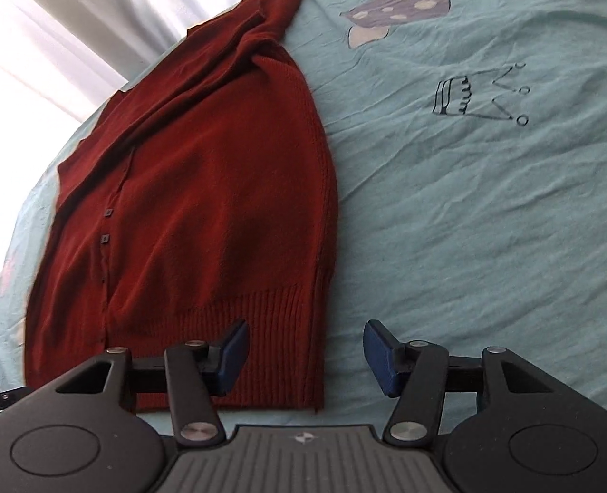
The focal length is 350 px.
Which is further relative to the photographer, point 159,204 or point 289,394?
point 159,204

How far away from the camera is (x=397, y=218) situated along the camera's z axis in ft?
0.563

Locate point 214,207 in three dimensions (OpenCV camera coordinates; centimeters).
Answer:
(-5.9, -2.5, 22.9)

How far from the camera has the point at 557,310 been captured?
4.53 inches

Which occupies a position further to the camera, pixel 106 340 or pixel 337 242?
pixel 106 340

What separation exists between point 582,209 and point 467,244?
5.8 centimetres

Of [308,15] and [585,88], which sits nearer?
[585,88]

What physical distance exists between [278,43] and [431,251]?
0.240 meters

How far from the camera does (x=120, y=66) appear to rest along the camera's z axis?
1.761 feet

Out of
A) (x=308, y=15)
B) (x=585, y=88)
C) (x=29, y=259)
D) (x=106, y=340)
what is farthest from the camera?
(x=29, y=259)

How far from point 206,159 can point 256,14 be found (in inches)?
7.95

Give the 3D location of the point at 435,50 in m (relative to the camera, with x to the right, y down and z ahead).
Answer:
(0.087, -0.129, 0.196)

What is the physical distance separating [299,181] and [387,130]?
0.059 meters

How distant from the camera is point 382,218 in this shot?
6.93 inches

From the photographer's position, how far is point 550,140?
135 mm

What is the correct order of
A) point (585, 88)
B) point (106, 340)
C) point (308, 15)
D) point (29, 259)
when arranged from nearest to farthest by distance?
point (585, 88), point (106, 340), point (308, 15), point (29, 259)

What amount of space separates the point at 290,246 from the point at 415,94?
0.387 ft

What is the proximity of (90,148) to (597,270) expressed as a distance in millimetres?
585

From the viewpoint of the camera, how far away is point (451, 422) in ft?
0.376

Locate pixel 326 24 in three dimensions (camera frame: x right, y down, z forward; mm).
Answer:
(22, -210, 287)

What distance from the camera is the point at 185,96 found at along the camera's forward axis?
0.331 metres

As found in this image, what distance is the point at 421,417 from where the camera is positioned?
6.0cm

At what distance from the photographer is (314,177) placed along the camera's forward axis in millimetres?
193
